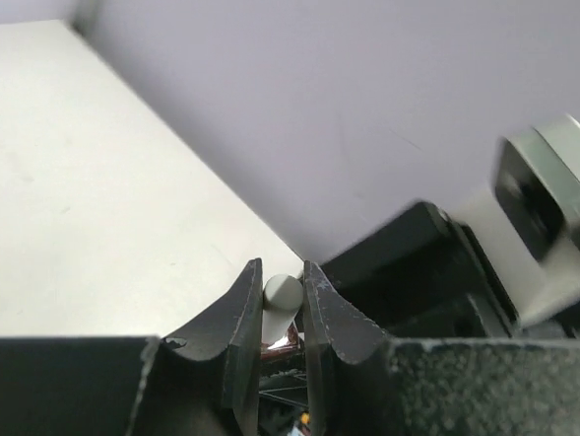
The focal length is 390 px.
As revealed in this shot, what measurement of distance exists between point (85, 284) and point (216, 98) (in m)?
0.421

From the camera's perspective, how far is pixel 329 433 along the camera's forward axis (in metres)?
0.068

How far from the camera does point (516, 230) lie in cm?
15.8

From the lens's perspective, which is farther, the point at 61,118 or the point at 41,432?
the point at 61,118

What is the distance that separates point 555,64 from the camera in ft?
1.646

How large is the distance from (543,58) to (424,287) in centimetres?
48.8

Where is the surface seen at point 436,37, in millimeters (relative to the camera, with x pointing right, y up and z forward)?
(207, 253, 545)

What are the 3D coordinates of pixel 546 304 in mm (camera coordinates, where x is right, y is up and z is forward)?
(99, -33, 147)

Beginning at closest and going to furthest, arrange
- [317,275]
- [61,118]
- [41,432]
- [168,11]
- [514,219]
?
[41,432] < [317,275] < [514,219] < [61,118] < [168,11]

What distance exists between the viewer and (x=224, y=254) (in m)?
0.688

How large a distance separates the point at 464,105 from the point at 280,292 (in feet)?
1.768

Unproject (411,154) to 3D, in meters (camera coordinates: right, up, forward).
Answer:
(0.201, 0.105, 0.644)

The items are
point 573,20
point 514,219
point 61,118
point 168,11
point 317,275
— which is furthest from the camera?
point 168,11

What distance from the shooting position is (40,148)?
1.933ft

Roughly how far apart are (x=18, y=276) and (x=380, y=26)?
0.602 metres

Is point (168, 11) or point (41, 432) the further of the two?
point (168, 11)

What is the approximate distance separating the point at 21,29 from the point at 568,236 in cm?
87.0

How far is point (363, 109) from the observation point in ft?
2.102

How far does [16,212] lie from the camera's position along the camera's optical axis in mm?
520

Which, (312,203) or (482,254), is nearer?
(482,254)

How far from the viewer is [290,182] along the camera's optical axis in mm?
778

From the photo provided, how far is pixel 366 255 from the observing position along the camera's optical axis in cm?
18.4
